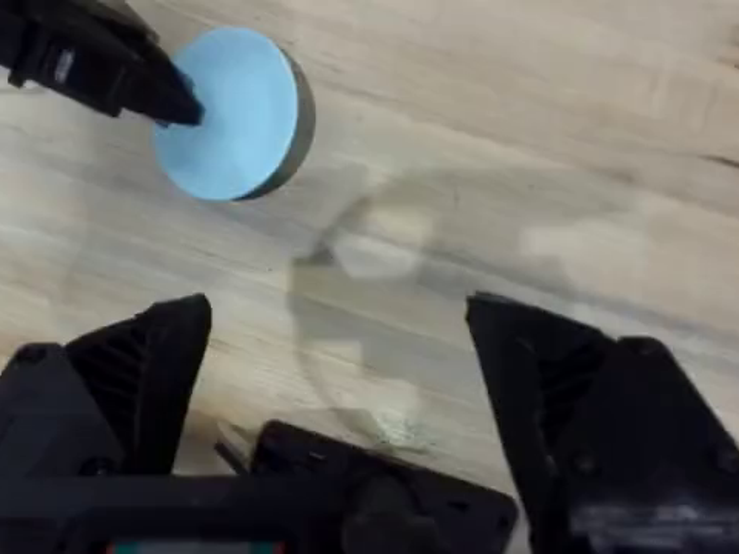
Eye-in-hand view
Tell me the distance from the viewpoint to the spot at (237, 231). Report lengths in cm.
About 40.4 cm.
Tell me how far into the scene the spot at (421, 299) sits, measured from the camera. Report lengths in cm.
About 41.1 cm.
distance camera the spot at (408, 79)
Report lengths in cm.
About 38.6 cm.
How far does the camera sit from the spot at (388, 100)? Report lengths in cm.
About 38.8 cm.
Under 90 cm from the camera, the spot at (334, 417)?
Yep.
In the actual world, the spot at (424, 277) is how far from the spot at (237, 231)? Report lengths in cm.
About 13.9 cm.
